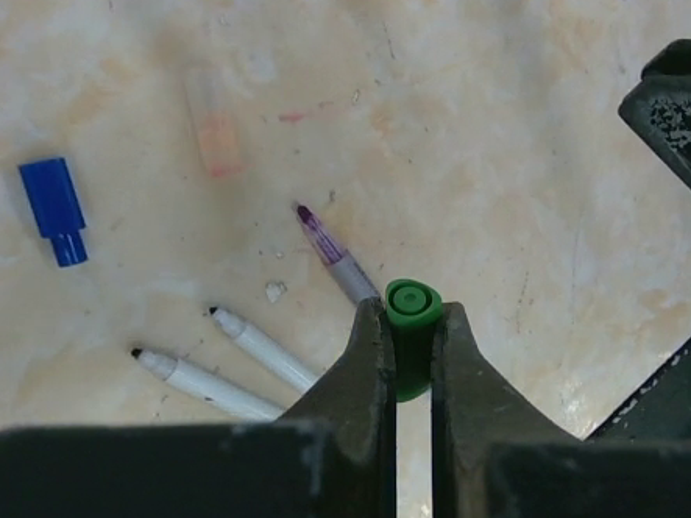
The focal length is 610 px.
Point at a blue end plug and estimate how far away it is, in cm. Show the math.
Pixel: (46, 177)
Opposite edges: (40, 161), (74, 263)
Span in pixels = sqrt((74 - 40)**2 + (263 - 161)**2) = 108 px
True span ~ 3.3 cm
Distance from the camera = focal length * true span / span in pixels = 610 * 3.3 / 108 = 18.6 cm
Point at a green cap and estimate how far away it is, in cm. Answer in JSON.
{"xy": [414, 301], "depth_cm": 12.9}
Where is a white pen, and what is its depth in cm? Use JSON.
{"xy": [178, 372], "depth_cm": 21.2}
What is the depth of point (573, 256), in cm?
33.0
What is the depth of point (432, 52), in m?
0.272
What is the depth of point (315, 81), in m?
0.242
